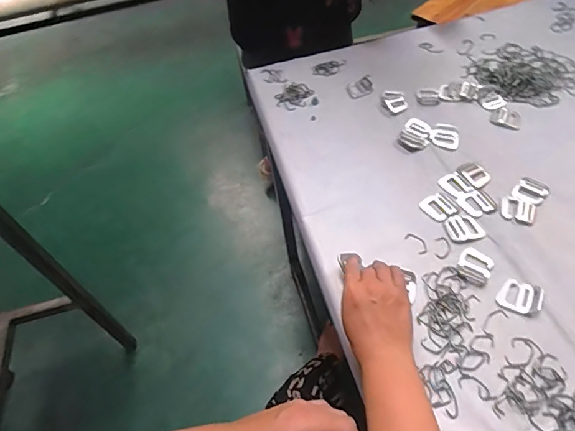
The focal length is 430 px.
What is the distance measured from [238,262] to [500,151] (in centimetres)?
107.4

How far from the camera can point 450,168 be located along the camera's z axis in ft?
2.140

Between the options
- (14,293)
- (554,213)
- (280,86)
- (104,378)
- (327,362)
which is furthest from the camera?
(14,293)

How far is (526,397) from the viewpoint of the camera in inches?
17.38

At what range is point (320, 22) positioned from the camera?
97.6 centimetres

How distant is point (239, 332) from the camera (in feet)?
4.438

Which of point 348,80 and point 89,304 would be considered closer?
point 348,80

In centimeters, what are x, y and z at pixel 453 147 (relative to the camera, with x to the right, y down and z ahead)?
(26.9, -11.1, 67.7)

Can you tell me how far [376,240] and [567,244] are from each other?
245 mm

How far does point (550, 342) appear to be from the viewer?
18.57 inches

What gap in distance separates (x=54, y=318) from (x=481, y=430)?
1386 millimetres

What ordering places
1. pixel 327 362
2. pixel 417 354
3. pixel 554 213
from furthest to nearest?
1. pixel 327 362
2. pixel 554 213
3. pixel 417 354

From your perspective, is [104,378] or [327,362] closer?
[327,362]

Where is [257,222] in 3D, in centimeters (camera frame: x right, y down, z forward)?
(-11.4, 2.8, 163.6)

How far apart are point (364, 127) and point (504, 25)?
0.443 metres

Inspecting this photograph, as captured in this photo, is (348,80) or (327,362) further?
(327,362)

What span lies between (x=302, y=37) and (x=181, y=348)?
3.215 feet

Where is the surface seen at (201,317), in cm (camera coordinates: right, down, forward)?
(-27.9, 33.3, 141.3)

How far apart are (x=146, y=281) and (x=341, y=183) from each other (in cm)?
111.8

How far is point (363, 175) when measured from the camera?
66.0 cm

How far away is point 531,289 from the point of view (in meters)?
0.512

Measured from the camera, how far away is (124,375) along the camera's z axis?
135.3cm

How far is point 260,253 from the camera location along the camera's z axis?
1.576 m
